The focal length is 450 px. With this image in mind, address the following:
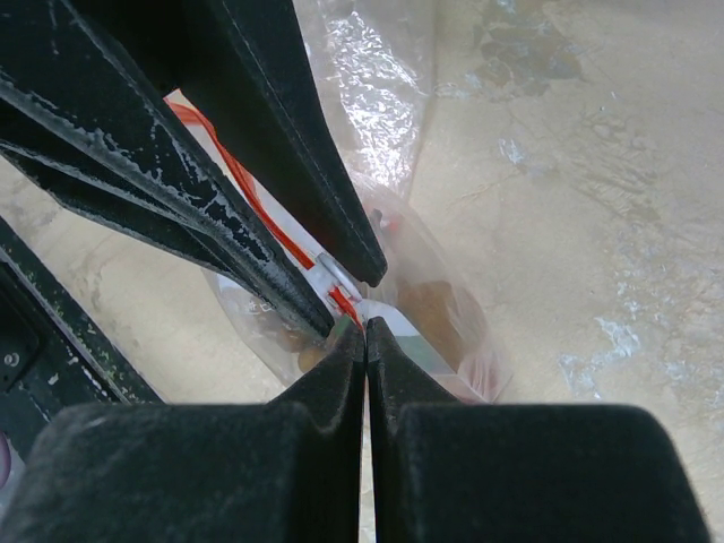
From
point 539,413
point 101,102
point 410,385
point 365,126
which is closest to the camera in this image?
point 539,413

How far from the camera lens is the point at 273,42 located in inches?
3.05

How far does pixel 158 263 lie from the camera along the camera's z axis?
433 mm

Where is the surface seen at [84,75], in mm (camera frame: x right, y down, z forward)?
(-41, -29, 63)

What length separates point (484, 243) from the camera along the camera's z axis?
345 mm

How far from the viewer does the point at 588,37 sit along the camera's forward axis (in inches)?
13.57

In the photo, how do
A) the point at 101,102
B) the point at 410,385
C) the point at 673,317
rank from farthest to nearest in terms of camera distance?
the point at 673,317 → the point at 410,385 → the point at 101,102

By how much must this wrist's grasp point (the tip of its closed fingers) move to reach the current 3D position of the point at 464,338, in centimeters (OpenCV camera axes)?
(7.3, 3.0, 18.6)

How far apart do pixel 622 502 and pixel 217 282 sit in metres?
0.41

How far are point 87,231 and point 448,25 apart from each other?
0.41 meters

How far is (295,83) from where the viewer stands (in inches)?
3.24

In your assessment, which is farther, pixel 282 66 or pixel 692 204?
pixel 692 204

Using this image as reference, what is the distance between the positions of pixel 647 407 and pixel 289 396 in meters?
0.30

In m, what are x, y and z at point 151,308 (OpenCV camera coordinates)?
(-0.212, 0.030, 0.428)

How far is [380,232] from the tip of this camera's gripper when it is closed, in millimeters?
224

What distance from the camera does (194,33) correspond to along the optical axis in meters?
0.08

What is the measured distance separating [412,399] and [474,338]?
26.5cm

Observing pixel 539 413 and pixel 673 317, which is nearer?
pixel 539 413

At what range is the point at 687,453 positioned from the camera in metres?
0.29

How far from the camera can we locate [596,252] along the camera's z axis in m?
0.32

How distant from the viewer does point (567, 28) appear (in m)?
0.35

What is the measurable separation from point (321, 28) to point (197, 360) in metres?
0.33

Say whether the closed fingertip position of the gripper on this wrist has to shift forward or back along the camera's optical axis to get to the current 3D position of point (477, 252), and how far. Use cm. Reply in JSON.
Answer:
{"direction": "forward", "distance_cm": 19.5}

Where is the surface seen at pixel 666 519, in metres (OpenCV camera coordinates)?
(0.020, 0.016, 0.029)

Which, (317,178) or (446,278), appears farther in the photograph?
(446,278)

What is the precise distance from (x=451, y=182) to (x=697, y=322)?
19.8 centimetres

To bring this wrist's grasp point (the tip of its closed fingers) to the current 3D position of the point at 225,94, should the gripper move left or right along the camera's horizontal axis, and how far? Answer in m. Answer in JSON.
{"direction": "left", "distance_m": 0.027}
